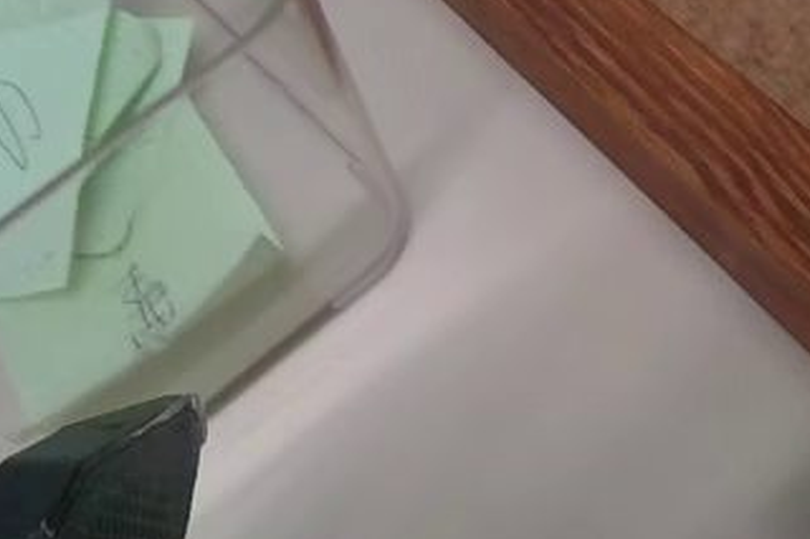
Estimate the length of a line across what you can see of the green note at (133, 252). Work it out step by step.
Actual size ≈ 4.7 cm
Edge pixels: (0, 353), (237, 175)
Size in the image = √((237 − 0)² + (353 − 175)²) = 296 px
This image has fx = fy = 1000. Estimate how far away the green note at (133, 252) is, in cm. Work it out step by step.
Distance = focal length × actual size ÷ size in the image = 1000 × 4.7 ÷ 296 = 15.9 cm
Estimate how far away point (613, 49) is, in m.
0.163
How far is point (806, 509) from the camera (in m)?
0.133
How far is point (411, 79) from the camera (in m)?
0.184
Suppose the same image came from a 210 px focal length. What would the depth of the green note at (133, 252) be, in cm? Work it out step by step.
Distance = focal length × actual size ÷ size in the image = 210 × 4.7 ÷ 296 = 3.3 cm
